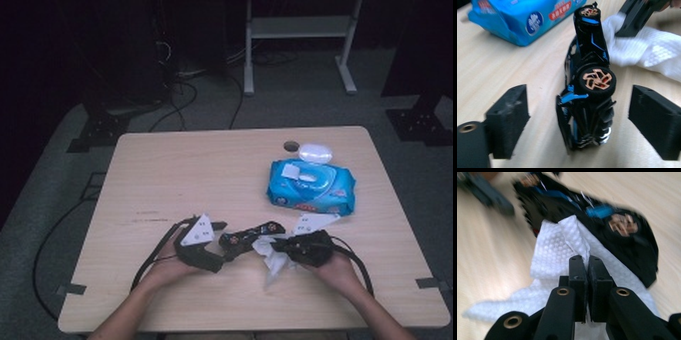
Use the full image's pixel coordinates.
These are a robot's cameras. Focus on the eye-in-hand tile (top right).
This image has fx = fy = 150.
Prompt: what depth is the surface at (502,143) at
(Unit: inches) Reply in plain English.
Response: From where the picture was taken, the surface at (502,143) is about 2.6in away.

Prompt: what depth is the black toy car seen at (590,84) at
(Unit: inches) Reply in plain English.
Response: From where the picture was taken, the black toy car seen at (590,84) is about 3.0in away.

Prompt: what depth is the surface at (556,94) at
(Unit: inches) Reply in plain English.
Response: From where the picture was taken, the surface at (556,94) is about 6.7in away.

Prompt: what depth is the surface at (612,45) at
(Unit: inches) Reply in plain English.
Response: From where the picture was taken, the surface at (612,45) is about 6.0in away.

